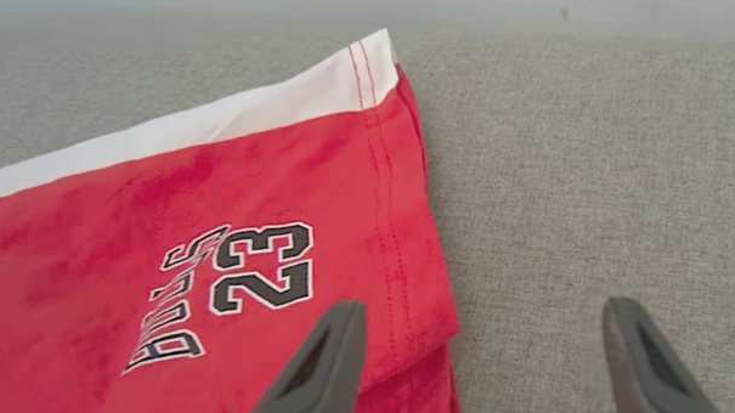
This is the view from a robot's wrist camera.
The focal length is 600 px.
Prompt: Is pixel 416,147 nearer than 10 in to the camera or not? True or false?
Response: true

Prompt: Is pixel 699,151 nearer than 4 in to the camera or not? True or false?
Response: false

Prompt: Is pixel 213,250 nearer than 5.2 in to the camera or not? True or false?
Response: false

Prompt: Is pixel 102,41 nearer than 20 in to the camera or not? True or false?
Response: true

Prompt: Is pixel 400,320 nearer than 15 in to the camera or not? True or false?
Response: true

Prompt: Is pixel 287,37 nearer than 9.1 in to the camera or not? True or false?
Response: false

